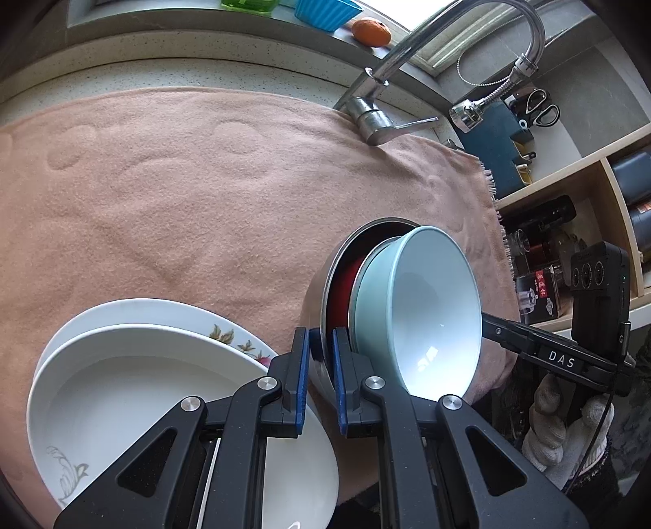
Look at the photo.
Operator: From the camera, how far is the surface at (518, 265)? Give it in metres.
Robot: 0.458
Operator: Of the steel faucet @ (378, 118) and the surface at (280, 193), which lies nearer to the camera?
Robot: surface at (280, 193)
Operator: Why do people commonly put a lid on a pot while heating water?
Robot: A lid retains heat, which helps the water reach boiling point sooner.
Operator: Is the surface at (385, 421) or the pink towel @ (203, 195) the nearer one?
Robot: surface at (385, 421)
Operator: Give the 3D distance separating the pink towel @ (203, 195) and the steel faucet @ (378, 118). Give it in metres.
Robot: 0.216
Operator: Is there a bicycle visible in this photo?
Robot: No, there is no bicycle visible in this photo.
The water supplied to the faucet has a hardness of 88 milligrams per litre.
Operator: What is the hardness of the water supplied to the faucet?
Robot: 88 milligrams per litre
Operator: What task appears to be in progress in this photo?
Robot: Bowls and dishes appear to be being handled or arranged on a cloth with a gripper.
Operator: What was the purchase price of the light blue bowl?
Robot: The photo does not show what the light blue bowl cost, so its price cannot be determined.
